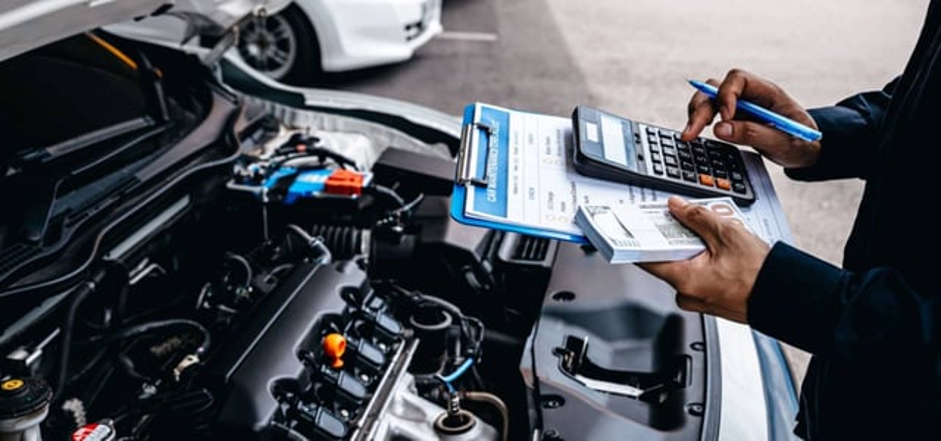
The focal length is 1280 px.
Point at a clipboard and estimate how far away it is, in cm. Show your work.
Location: (490, 174)
Endpoints: (465, 108), (519, 232)
Span in the image = √((519 − 465)² + (232 − 108)²) = 135 px
Physical span ≈ 12.8 cm
Depth = focal length × physical span ÷ span in the image = 1280 × 12.8 ÷ 135 = 121.4 cm
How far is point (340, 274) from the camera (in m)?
1.371
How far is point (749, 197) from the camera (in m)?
1.218
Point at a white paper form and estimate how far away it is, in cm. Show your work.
Location: (560, 188)
Endpoints: (472, 162), (784, 218)
Span in the image = √((784 − 472)² + (218 − 162)²) = 317 px
Physical span ≈ 29.7 cm
Depth = focal length × physical span ÷ span in the image = 1280 × 29.7 ÷ 317 = 119.9 cm
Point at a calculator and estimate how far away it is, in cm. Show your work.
Location: (656, 158)
Endpoints: (574, 134), (750, 183)
Span in the image = √((750 − 574)² + (183 − 134)²) = 183 px
Physical span ≈ 17.8 cm
Depth = focal length × physical span ÷ span in the image = 1280 × 17.8 ÷ 183 = 124.5 cm
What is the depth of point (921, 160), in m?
1.057
